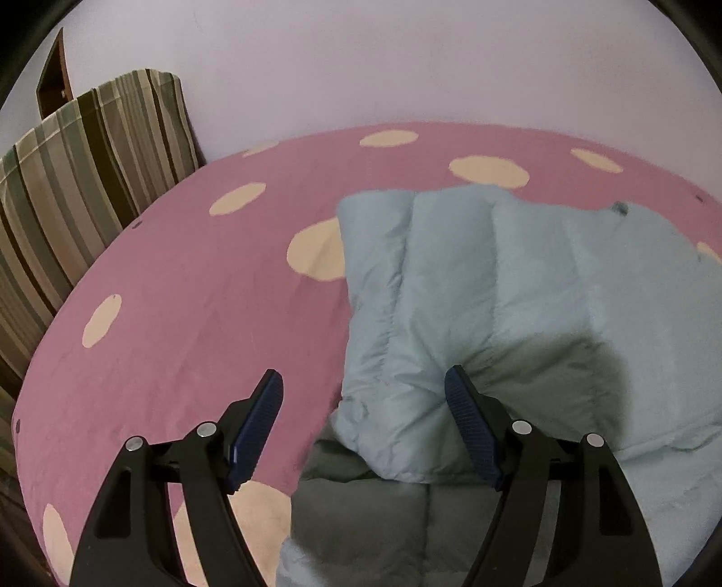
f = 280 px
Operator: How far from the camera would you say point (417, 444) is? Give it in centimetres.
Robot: Around 9.1 cm.
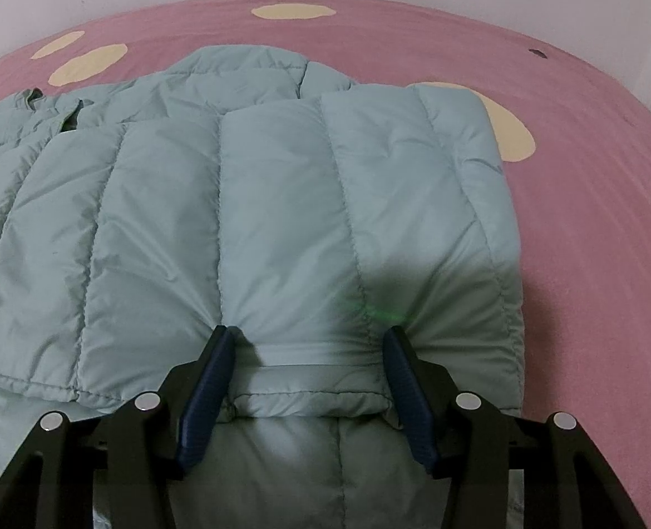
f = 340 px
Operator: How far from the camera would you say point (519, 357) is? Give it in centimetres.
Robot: Around 10.7 cm.
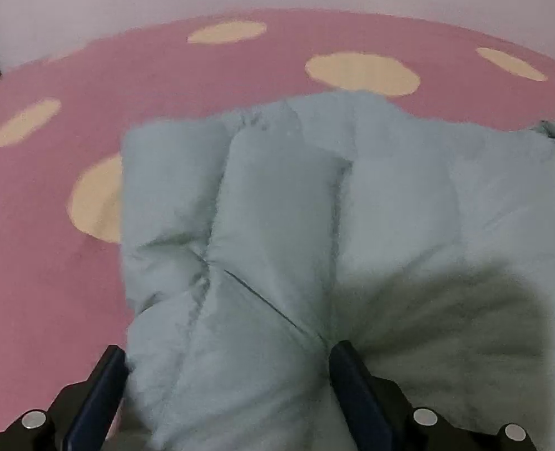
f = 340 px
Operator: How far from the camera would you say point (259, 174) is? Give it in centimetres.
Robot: Around 14.3 cm.
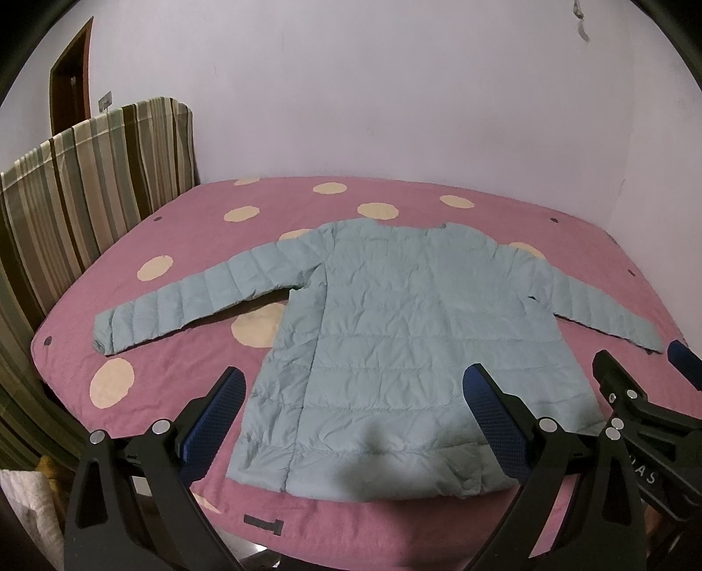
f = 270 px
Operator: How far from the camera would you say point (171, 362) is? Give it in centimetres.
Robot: Around 29.0 cm.
